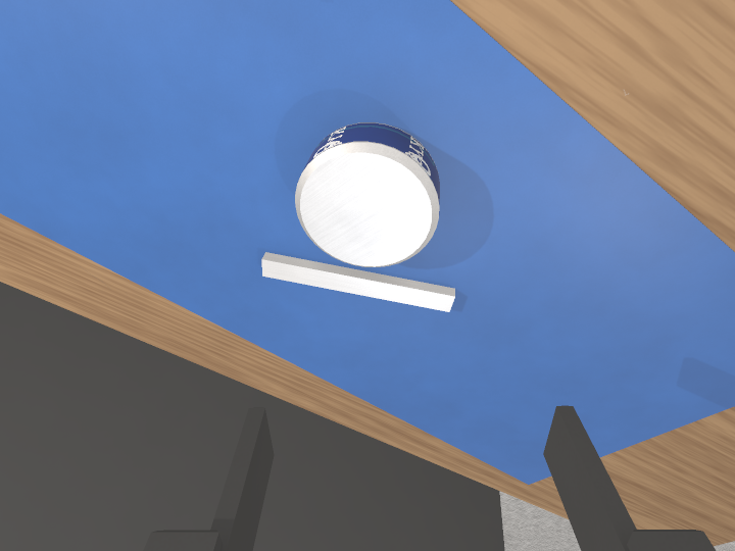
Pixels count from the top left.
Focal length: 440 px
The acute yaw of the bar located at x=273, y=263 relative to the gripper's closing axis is 9 deg.
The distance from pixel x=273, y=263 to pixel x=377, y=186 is 11.9 centimetres.
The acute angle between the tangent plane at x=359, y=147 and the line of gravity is 44 deg.
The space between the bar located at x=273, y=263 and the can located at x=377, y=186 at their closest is 3.0 centimetres.
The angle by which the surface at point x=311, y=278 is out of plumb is 90 deg.
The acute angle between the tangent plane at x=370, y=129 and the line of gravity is 0 deg.
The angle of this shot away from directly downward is 41 deg.
